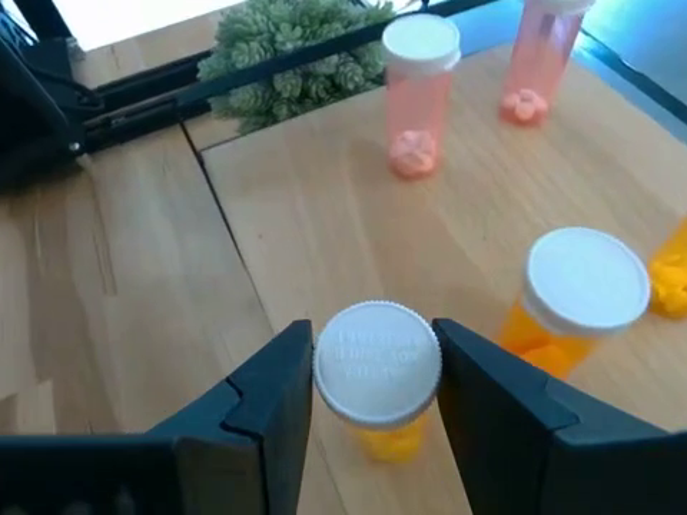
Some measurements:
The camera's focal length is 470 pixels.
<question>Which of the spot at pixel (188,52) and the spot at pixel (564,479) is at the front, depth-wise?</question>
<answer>spot at pixel (564,479)</answer>
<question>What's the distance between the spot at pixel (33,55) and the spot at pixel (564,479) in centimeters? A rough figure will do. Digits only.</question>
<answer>60</answer>
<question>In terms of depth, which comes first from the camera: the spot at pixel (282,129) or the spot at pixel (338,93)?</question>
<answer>spot at pixel (282,129)</answer>
